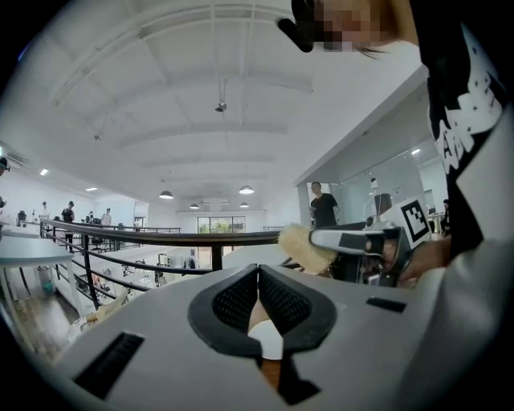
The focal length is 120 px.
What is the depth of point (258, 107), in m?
2.427
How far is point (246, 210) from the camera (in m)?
6.302
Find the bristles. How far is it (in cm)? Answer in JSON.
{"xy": [302, 246], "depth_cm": 16.8}
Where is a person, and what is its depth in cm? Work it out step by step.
Position in the image: (324, 204)
Endpoints: (310, 204), (337, 206)
Apparent size = √((337 − 310)² + (206 − 204)²) = 27 px
Physical size ≈ 49.4 cm
Depth = focal length × physical size ÷ apparent size = 120 × 49.4 ÷ 27 = 219.6 cm
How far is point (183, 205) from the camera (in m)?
6.063
